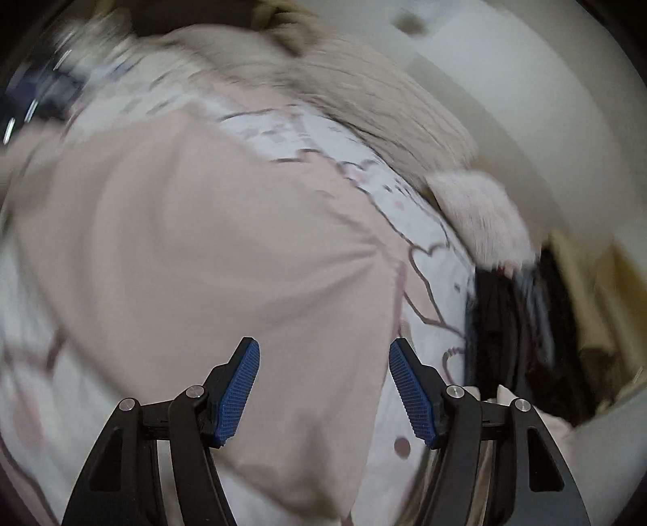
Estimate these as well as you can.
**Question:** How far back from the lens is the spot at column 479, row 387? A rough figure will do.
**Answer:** Around 25 cm

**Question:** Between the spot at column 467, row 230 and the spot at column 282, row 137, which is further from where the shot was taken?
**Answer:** The spot at column 467, row 230

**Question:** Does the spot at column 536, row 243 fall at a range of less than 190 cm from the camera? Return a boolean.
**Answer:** True

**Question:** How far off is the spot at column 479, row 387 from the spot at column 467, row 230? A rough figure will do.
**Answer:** Around 44 cm

